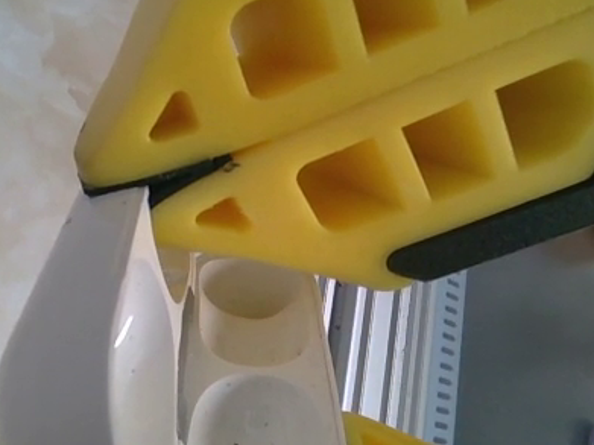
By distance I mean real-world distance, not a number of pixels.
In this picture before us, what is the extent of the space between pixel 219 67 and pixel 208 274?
0.039 meters

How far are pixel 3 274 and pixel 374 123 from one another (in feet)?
0.737

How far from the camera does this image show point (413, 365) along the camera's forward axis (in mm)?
440

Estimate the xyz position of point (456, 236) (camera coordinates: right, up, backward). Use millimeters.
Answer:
(20, -2, -76)

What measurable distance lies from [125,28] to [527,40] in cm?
27.5

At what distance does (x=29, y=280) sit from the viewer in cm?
25.4

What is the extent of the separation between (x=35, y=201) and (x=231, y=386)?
217 mm

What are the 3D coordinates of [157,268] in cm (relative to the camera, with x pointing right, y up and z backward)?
(-1.6, -0.5, -6.8)

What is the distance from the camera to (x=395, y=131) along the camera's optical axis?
0.069m

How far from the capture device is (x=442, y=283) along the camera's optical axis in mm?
478

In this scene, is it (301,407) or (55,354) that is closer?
(55,354)

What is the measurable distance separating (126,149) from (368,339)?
1.173 feet

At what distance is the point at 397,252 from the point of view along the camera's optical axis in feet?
0.251

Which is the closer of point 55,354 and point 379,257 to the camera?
point 55,354

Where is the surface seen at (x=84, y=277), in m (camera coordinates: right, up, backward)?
(-0.022, -0.006, -0.059)

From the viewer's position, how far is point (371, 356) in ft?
1.338

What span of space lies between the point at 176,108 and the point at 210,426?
38 mm

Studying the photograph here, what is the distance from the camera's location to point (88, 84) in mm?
285

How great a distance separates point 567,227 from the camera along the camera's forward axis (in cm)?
7.6

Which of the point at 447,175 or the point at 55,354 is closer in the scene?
the point at 55,354

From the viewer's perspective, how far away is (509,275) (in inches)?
21.84
